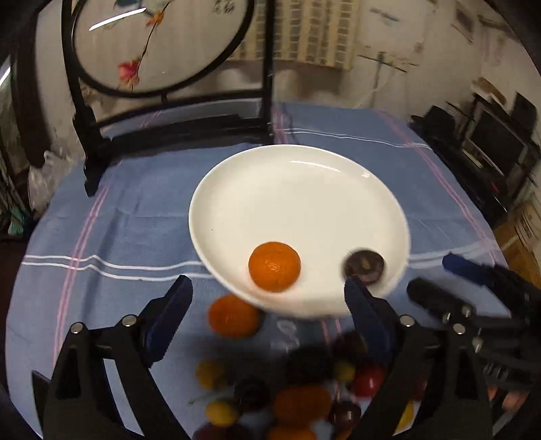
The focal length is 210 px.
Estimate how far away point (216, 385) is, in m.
0.120
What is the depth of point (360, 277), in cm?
17.6
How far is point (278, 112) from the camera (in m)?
0.448
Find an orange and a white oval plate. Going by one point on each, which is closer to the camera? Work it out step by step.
Orange: at (273, 263), depth ≈ 16.3 cm
White oval plate: at (308, 199), depth ≈ 26.7 cm
Compare the depths: 16.3 < 26.7
Answer: orange
